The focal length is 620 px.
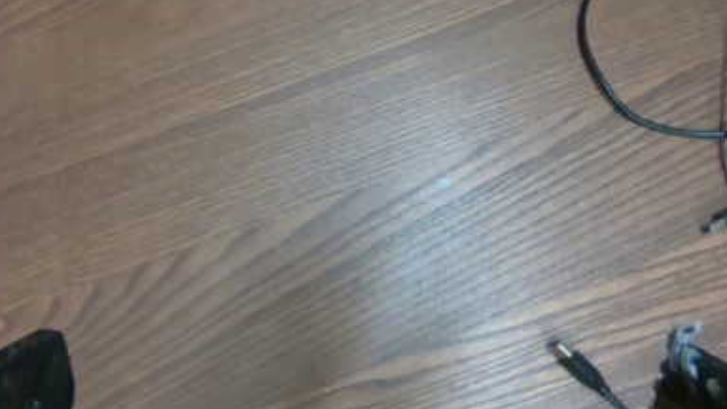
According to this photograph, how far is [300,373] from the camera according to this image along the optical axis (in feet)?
1.414

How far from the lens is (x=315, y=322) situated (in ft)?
1.429

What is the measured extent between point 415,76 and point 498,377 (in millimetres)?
222

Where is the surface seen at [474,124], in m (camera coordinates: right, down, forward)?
(0.082, -0.060, 0.452)

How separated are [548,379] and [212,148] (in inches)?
11.30

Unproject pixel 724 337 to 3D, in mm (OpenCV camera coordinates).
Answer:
(248, 91, 425)

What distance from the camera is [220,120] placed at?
0.459 metres

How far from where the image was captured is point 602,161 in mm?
445

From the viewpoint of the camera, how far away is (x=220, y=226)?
0.448m

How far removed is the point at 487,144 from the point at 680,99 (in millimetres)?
150

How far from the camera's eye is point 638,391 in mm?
422

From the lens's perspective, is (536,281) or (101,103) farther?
(101,103)

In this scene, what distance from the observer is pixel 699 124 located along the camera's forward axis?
447 millimetres

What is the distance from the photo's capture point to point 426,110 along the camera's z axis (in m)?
0.455

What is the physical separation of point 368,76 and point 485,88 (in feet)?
0.291

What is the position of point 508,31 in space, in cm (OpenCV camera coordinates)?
(11.1, -13.3, 46.2)

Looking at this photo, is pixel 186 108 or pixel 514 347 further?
pixel 186 108

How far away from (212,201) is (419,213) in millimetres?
150

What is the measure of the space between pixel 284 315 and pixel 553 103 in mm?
249

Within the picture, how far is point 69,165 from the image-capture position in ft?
1.502
